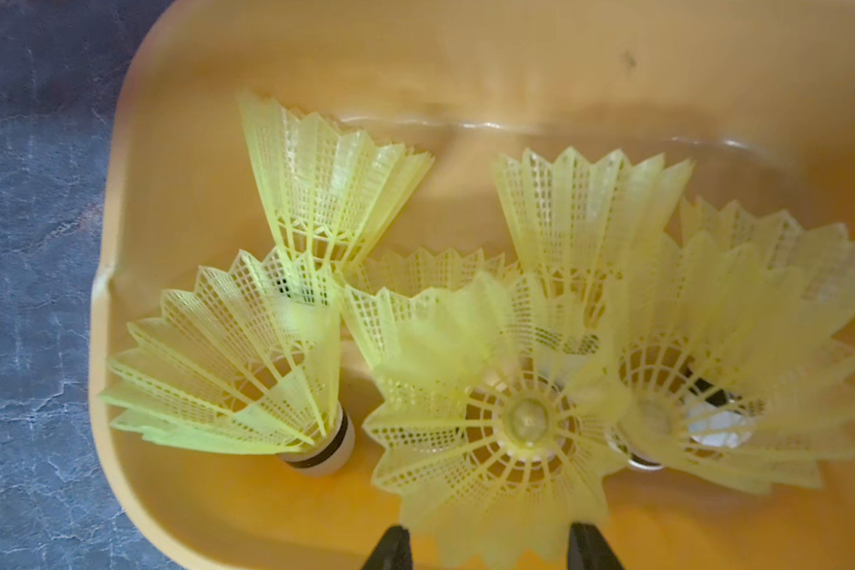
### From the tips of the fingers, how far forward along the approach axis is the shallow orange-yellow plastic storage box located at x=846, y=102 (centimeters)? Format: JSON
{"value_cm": 8.3}

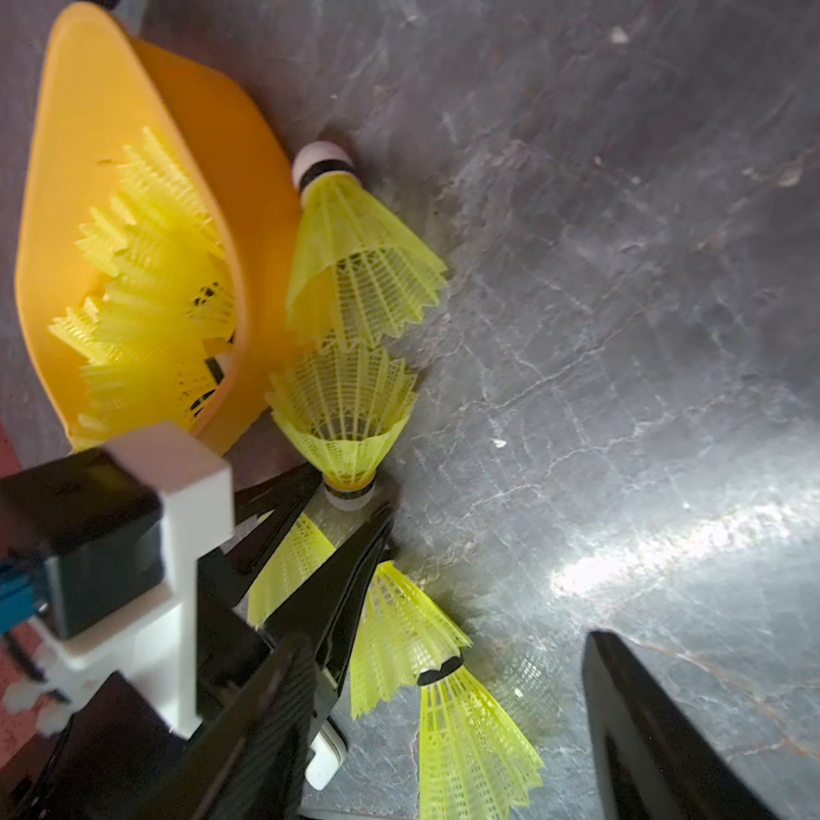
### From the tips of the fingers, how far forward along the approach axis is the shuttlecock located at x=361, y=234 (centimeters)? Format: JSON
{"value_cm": 10.8}

